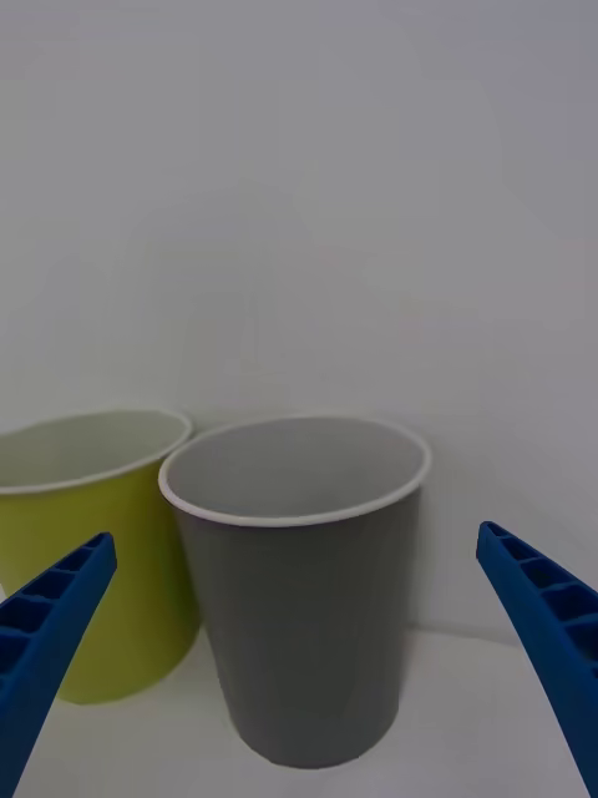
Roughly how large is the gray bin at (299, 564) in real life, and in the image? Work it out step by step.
Actual span ≈ 28.5 cm
Opposite edges: (257, 751), (302, 416)
Apparent span = √((302 − 257)² + (751 − 416)²) = 338 px
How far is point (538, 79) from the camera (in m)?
0.350
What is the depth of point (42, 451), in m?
0.519
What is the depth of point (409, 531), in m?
0.342
